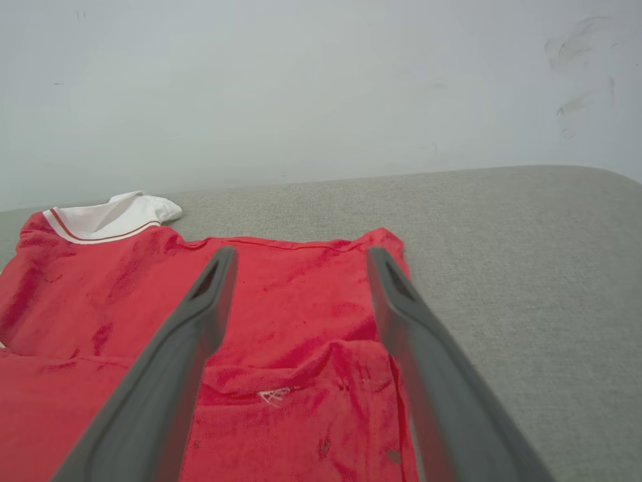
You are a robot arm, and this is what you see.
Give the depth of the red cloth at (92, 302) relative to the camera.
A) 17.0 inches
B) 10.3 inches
B) 10.3 inches
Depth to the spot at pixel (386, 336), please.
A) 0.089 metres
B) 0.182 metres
A) 0.089 metres
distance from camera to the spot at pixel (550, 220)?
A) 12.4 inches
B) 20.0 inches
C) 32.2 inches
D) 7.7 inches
A) 12.4 inches
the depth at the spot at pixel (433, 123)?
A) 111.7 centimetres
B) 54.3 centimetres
B) 54.3 centimetres
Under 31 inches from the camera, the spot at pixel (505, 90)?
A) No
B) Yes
B) Yes
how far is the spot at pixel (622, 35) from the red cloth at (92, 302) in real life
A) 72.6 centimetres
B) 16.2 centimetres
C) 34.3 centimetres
A) 72.6 centimetres
